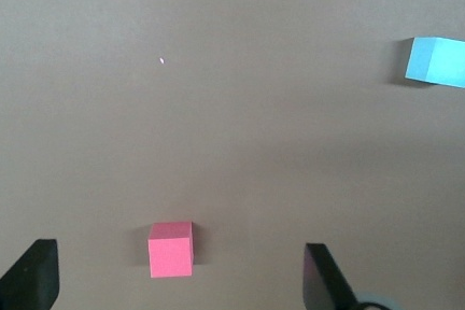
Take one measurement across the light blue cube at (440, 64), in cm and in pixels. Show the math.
Actual size ≈ 6.0 cm
Endpoints: (437, 83), (445, 38)
Size in the image = √((445 - 437)² + (83 - 38)²) = 46 px
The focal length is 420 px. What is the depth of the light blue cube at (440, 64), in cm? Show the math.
Distance = focal length · actual size / size in the image = 420 · 6.0 / 46 = 54.8 cm
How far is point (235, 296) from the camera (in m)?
0.677
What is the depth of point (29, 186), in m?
0.647
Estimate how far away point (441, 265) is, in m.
0.672
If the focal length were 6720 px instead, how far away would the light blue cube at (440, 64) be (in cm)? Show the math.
Distance = focal length · actual size / size in the image = 6720 · 6.0 / 46 = 876.5 cm
